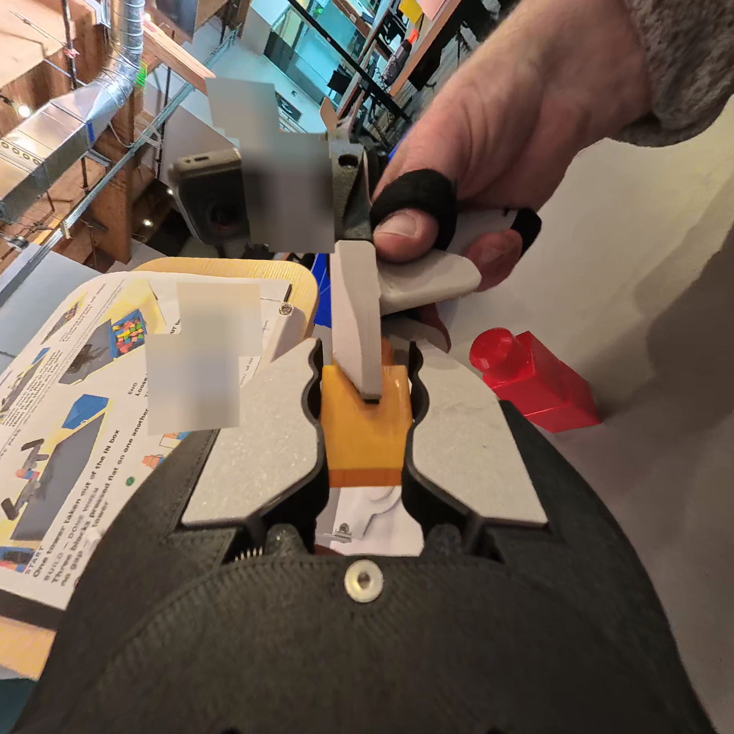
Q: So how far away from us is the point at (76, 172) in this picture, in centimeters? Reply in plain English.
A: Along the camera's viewing axis, the point at (76, 172) is 419.7 cm out.
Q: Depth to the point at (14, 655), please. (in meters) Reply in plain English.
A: From the lens, the point at (14, 655) is about 0.191 m away.
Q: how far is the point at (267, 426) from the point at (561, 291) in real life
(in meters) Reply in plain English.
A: The segment joining the point at (561, 291) and the point at (267, 426) has a length of 0.271 m.
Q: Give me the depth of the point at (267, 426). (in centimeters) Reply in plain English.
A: The distance from the camera to the point at (267, 426) is 8.3 cm.
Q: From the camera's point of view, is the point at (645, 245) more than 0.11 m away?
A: Yes
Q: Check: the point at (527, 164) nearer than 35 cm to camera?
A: Yes
